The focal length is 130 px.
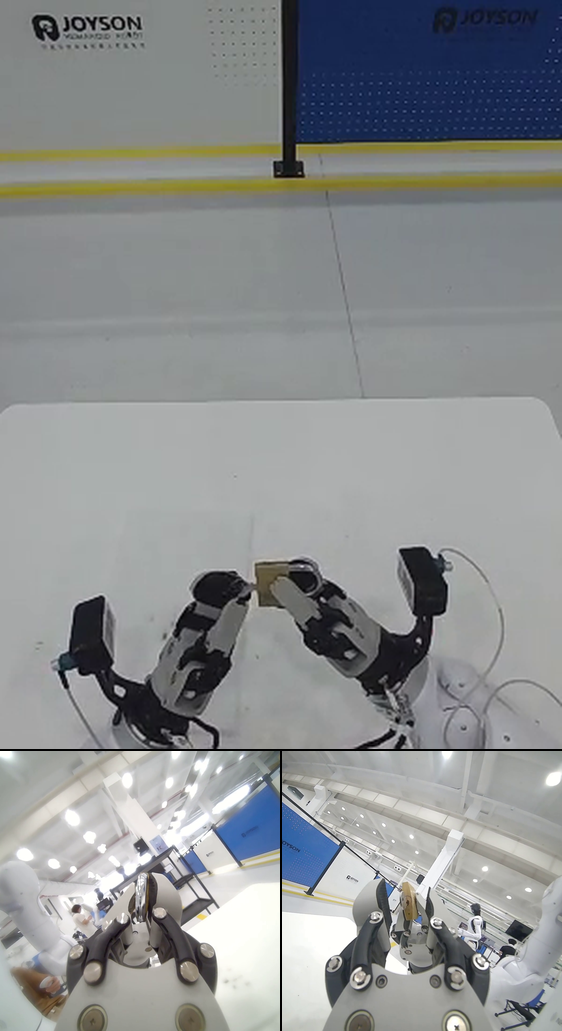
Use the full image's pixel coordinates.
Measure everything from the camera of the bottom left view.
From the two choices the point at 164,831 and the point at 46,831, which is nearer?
the point at 46,831

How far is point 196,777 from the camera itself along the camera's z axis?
403.0 cm

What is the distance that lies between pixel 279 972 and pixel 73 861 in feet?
19.76

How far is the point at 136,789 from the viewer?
11.984ft

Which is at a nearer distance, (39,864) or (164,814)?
(39,864)

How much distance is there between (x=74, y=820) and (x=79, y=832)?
54.5cm

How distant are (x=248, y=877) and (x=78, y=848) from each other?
515.8cm

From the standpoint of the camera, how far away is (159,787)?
13.135ft

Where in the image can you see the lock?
[140,900]

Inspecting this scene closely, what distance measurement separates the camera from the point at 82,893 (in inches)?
250.83

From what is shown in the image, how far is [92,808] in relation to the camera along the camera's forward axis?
3.62 m

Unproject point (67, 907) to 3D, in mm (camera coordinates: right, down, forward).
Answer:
(-3237, 727, 5838)

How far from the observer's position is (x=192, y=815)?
16.756 feet

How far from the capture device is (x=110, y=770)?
8.987 ft

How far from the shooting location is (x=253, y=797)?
5.329 ft

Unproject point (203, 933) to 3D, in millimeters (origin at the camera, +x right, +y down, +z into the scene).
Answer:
(256, 169, 501)

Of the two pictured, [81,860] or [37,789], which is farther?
[81,860]

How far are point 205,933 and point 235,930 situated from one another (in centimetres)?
11.8
